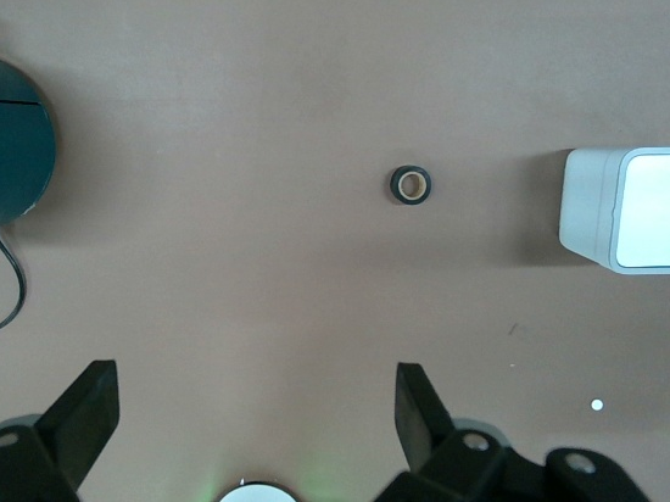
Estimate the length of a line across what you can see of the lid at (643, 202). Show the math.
Real size ≈ 13.9 cm
Opposite edges: (643, 149), (643, 267)
Size in pixels = 267 − 149 = 118 px
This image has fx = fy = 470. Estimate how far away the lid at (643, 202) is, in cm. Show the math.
Depth = focal length × real size / size in pixels = 470 × 13.9 / 118 = 55.4 cm
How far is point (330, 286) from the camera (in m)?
0.682
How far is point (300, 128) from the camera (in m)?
0.640
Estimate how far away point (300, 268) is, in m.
0.676
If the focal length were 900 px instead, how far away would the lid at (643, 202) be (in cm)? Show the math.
Depth = focal length × real size / size in pixels = 900 × 13.9 / 118 = 106.0 cm
